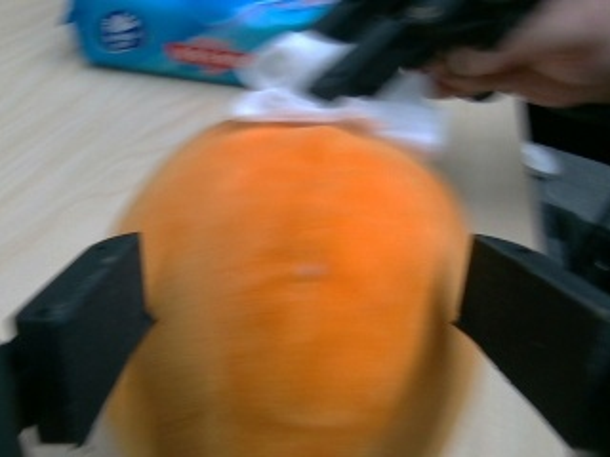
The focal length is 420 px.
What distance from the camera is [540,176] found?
1.510 meters

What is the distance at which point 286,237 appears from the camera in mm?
105

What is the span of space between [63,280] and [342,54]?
0.367ft

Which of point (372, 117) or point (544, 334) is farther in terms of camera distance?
point (372, 117)

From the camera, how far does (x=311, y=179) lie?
114 millimetres

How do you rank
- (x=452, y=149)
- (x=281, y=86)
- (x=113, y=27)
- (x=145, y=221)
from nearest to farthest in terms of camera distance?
(x=145, y=221) < (x=281, y=86) < (x=113, y=27) < (x=452, y=149)

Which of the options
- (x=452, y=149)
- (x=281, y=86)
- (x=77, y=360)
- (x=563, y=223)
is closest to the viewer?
(x=77, y=360)

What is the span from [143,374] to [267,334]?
29mm

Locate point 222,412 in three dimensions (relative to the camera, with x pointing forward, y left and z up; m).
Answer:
(0.097, 0.020, -0.044)

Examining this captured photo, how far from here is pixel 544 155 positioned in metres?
1.555

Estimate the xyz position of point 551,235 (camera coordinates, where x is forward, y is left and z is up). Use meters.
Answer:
(1.319, -0.742, -0.020)

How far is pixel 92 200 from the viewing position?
212mm

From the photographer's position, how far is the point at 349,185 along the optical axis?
0.116m

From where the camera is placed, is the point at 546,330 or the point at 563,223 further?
the point at 563,223

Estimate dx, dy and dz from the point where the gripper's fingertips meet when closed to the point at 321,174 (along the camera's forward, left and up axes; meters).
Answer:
(0.002, -0.005, 0.023)

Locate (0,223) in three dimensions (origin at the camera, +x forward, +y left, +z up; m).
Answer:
(0.189, 0.150, 0.002)

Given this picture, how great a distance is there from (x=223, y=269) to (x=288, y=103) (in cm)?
6.0

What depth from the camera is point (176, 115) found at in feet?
0.909

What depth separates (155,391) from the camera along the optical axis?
0.082 metres

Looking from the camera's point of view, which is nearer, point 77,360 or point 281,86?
point 77,360

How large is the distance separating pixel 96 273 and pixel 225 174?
0.179 ft

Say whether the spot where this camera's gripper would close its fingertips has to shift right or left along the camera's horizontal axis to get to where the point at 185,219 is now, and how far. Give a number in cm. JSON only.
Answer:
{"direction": "left", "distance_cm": 3.0}

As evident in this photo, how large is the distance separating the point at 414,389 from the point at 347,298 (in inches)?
1.01

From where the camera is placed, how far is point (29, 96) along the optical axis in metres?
0.258

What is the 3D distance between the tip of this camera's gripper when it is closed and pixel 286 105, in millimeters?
50

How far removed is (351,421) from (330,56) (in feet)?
0.362

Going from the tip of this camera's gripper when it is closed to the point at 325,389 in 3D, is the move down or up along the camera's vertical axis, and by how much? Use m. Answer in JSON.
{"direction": "down", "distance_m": 0.030}
